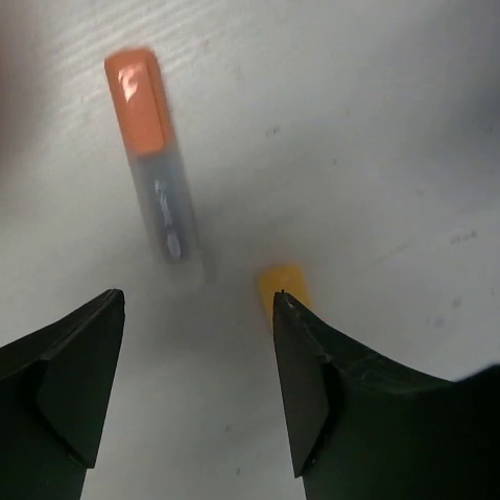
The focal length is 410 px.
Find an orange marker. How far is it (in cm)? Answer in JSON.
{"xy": [132, 68], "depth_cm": 17.5}
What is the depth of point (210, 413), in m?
0.249
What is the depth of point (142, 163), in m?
0.189
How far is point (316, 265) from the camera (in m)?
0.226
